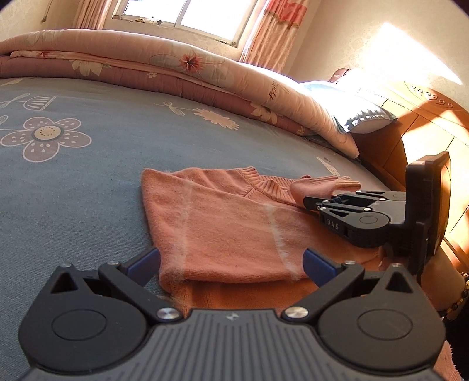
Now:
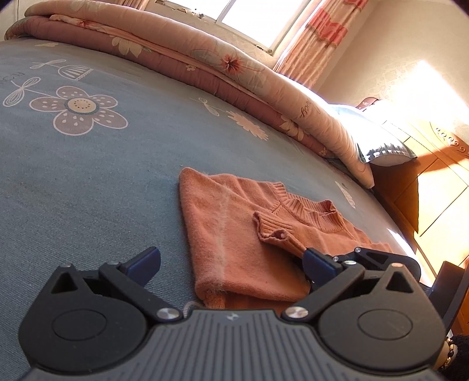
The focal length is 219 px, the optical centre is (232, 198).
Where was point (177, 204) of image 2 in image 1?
[141, 205]
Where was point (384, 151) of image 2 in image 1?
[362, 118]
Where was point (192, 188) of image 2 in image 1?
[152, 187]
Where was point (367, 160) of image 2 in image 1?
[346, 130]
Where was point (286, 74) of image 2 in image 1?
[253, 62]
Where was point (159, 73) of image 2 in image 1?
[122, 86]
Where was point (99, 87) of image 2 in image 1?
[63, 112]
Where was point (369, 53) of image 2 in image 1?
[332, 26]
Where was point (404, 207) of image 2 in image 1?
[394, 170]
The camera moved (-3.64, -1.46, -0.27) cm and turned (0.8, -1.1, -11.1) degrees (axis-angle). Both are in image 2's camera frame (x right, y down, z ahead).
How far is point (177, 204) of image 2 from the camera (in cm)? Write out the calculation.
Match in image 1: (141, 205)
Lens distortion: too large to triangulate
Depth by eye ≈ 22.9 cm
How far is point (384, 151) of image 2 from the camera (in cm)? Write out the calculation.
Match in image 1: (362, 118)
Lens distortion: too large to triangulate
Depth by eye ≈ 87.1 cm
